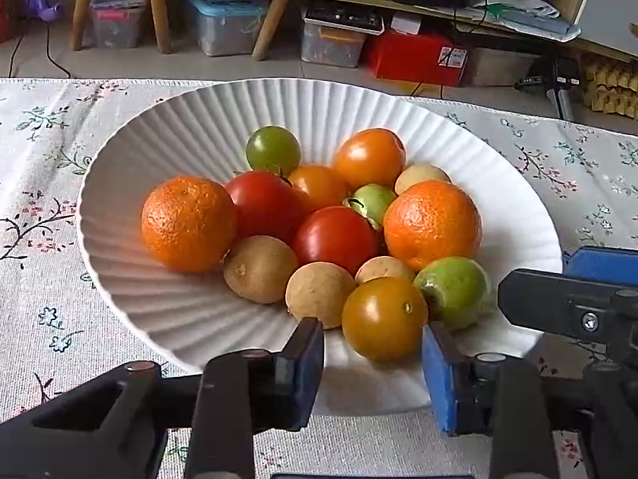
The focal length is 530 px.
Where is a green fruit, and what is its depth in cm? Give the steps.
Position in the image: (456, 288)
Opposite edges: (441, 259), (472, 324)
Size in the image = sqrt((472 - 441)^2 + (324 - 259)^2) = 72 px
Physical size ≈ 2.6 cm
Depth = focal length * physical size / size in the image = 530 * 2.6 / 72 = 19.1 cm
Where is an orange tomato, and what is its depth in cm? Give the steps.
Position in the image: (374, 158)
Opposite edges: (333, 161), (405, 155)
Size in the image = sqrt((405 - 333)^2 + (161 - 155)^2) = 72 px
Physical size ≈ 3.5 cm
Depth = focal length * physical size / size in the image = 530 * 3.5 / 72 = 25.8 cm
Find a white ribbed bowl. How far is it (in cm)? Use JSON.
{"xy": [198, 133], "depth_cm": 25.3}
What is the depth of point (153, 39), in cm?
110.9
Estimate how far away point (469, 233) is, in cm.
20.7
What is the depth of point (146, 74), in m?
1.01
